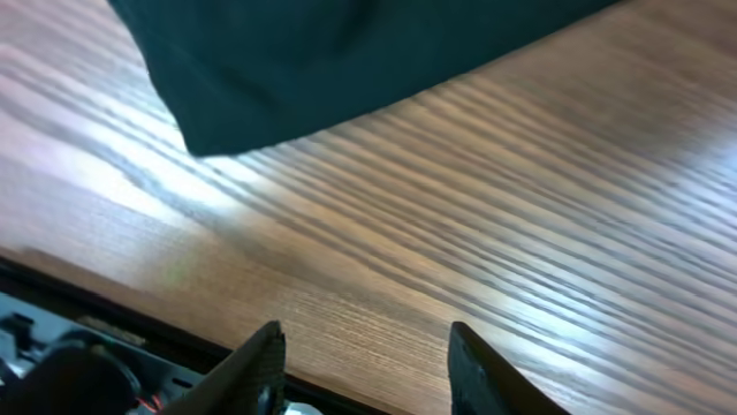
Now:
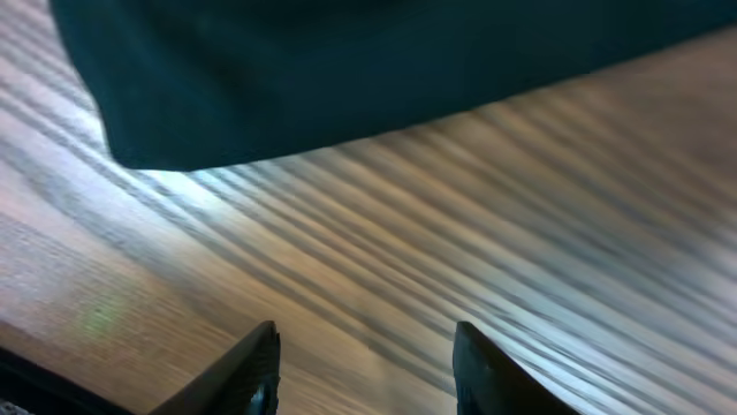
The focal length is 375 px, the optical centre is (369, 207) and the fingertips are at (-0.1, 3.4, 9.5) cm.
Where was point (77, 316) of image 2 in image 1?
[163, 269]
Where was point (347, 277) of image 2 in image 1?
[346, 216]
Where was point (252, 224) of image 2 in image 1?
[280, 188]
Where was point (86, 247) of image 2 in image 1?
[168, 218]
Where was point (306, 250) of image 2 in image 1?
[316, 201]
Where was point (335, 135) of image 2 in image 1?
[329, 120]
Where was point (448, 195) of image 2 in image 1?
[404, 154]
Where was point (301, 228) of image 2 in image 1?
[311, 187]
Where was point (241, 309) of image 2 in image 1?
[277, 249]
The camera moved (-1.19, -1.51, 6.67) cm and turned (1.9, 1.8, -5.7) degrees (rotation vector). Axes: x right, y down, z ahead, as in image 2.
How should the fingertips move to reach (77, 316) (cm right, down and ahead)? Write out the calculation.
In image 1: (163, 269)
Lens distortion: small
With the camera's turn undone = (163, 269) rotated by (-1.9, -1.8, 5.7) degrees = (140, 261)
Disparity in x = 140 - 77 = 63 px
Pixels from centre = 140 - 369 = -229 px
Depth = (focal length * move right - pixels from centre * move ahead) / disparity = (375 * (-1.19) - (-229) * 6.67) / 63 = (-446.25 - (-1527.43)) / 63 = 1081.18 / 63 = 17.2 cm
Right of the camera ≈ -13.6 cm
Down from the camera ≈ 5.0 cm
Offset = (right, down, depth) - fingertips = (-13.6, 5.0, 17.2) - (-0.1, 3.4, 9.5) = (-13.5, 1.6, 7.7) cm
Between the fingers? no
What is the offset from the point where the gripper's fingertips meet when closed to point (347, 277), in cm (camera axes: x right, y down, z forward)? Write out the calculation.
In image 1: (346, 216)
Lens distortion: small
With the camera's turn undone = (346, 216) rotated by (-1.9, -1.8, 5.7) degrees = (333, 226)
Disparity in y = 226 - 277 = -51 px
Pixels from centre = 226 - 207 = 19 px
Depth = (focal length * move down - pixels from centre * move ahead) / disparity = (375 * (-1.51) - 19 * 6.67) / (-51) = (-566.25 - 126.73) / (-51) = -692.98 / (-51) = 13.6 cm
Right of the camera = (x - centre x) * depth / focal length = (347 - 369) * 13.6 / 375 = -0.8 cm
Down from the camera = (y - centre y) * depth / focal length = (277 - 207) * 13.6 / 375 = 2.5 cm
Offset = (right, down, depth) - fingertips = (-0.8, 2.5, 13.6) - (-0.1, 3.4, 9.5) = (-0.7, -0.9, 4.1) cm
Between the fingers? no
